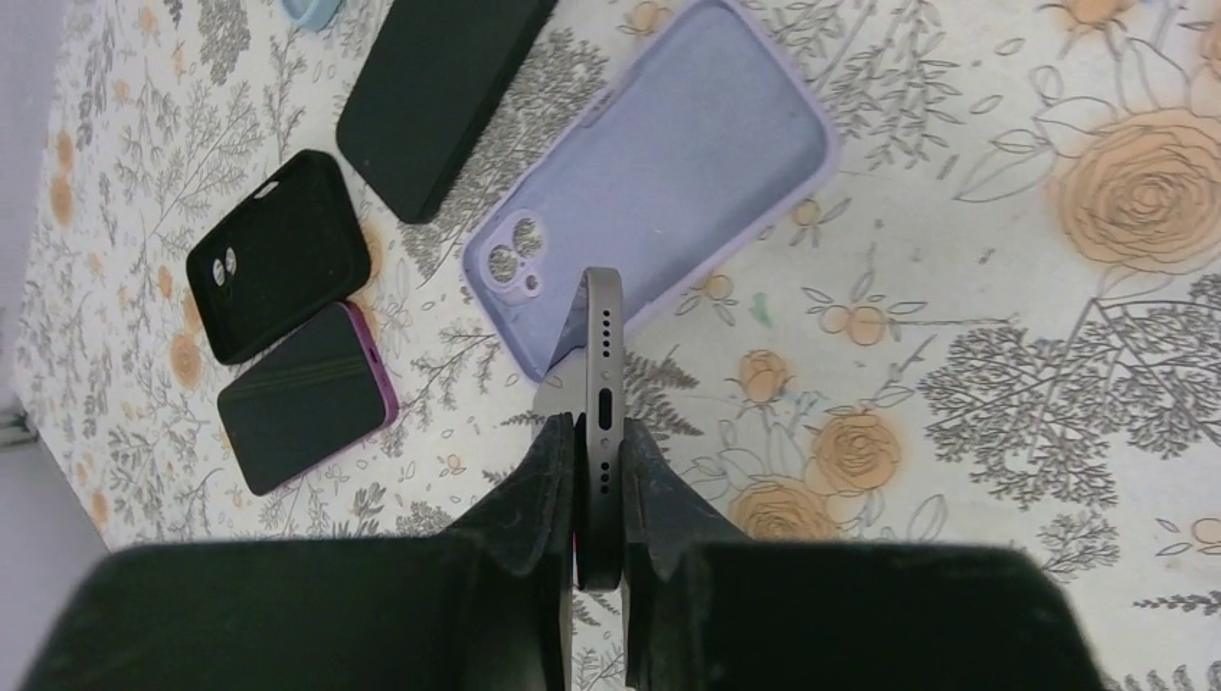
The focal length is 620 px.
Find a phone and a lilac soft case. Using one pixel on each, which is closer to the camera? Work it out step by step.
Phone: at (311, 399), depth ~ 34.0 cm
Lilac soft case: at (697, 150), depth ~ 21.6 cm
Depths: 21.6 < 34.0
Answer: lilac soft case
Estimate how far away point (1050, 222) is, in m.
0.171
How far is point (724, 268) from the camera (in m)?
0.220
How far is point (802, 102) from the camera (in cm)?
19.7
